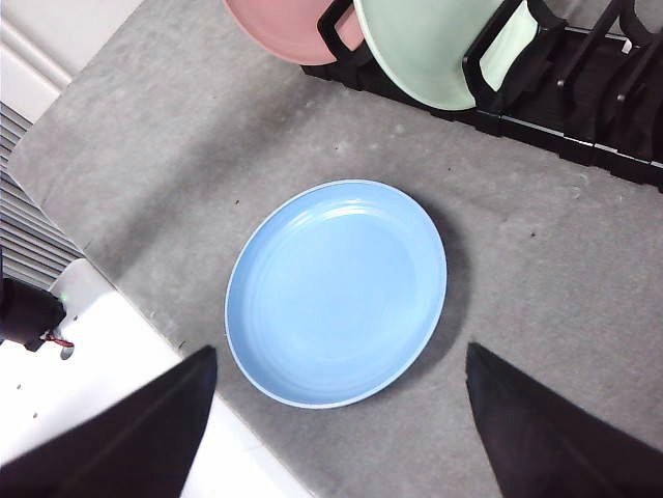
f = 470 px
Q: If a marble started at the green plate near (435, 48) and rolled straight toward the right edge of the photo, would it cross the photo's centre line?
A: no
Q: Would shoving the rack near (579, 103) rightward bring it closer to the middle of the picture?
A: no
